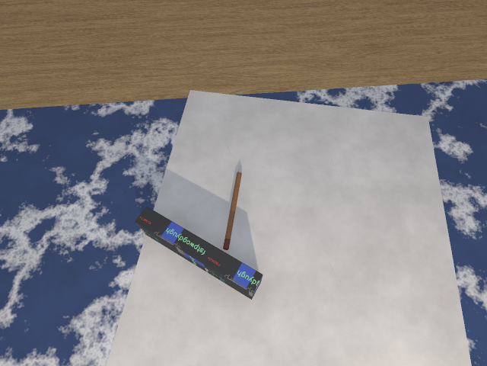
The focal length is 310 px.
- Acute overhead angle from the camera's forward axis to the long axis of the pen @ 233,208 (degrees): 8
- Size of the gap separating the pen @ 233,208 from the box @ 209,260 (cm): 1.2
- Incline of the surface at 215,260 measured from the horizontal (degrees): 0
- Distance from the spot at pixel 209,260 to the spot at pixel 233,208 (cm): 9.7
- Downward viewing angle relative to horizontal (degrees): 62
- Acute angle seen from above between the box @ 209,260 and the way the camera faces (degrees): 60
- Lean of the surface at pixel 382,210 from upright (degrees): 90
